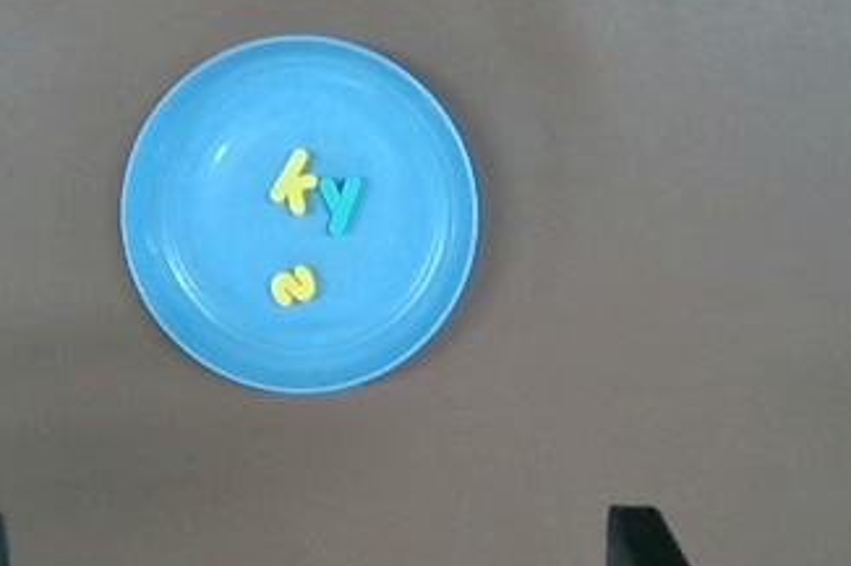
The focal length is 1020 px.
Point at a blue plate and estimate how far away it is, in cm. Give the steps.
Location: (189, 243)
Edge pixels: (121, 213), (479, 213)
Size in the image = 479 − 121 = 358 px
True size ≈ 19.8 cm
Depth = focal length × true size ÷ size in the image = 1020 × 19.8 ÷ 358 = 56.4 cm
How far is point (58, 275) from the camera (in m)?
0.591
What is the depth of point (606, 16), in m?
0.572
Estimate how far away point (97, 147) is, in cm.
58.7
